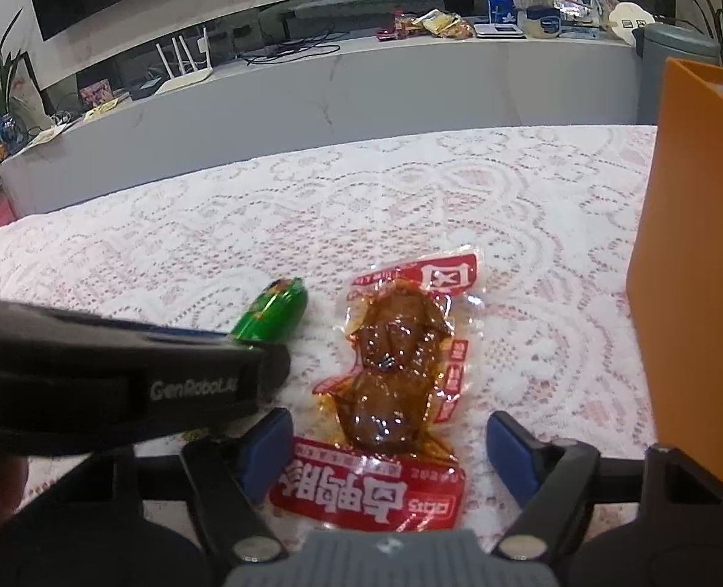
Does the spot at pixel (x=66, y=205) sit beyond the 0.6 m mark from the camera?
yep
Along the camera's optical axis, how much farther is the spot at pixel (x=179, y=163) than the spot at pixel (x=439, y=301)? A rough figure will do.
1.2 m
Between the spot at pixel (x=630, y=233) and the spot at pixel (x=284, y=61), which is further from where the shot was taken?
the spot at pixel (x=284, y=61)
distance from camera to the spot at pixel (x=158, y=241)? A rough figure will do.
0.3 m
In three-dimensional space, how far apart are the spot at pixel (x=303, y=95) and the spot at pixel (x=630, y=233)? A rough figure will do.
1.2 m
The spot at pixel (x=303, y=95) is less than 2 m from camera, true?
yep
